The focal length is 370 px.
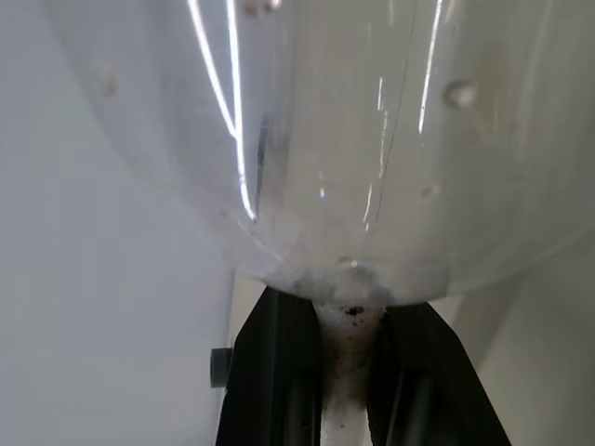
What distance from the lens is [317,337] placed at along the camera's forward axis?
6.7 cm

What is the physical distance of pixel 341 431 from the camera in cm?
8.0

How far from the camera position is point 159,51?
0.190 metres

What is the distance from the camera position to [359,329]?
0.070 meters

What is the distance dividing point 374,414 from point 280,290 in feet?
0.111

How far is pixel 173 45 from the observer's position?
17.9 centimetres

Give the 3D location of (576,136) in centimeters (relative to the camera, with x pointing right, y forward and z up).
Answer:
(8.1, 10.3, 2.5)

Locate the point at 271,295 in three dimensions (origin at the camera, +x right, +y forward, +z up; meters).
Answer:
(-0.004, 0.071, -0.014)

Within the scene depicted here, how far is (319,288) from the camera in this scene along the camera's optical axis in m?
0.071

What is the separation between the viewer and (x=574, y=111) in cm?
10.5

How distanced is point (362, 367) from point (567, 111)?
0.332 feet

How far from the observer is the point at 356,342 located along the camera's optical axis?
0.070 meters

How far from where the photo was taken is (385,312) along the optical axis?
0.229 feet

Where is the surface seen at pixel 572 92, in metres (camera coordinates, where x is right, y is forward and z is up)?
(0.081, 0.106, 0.038)
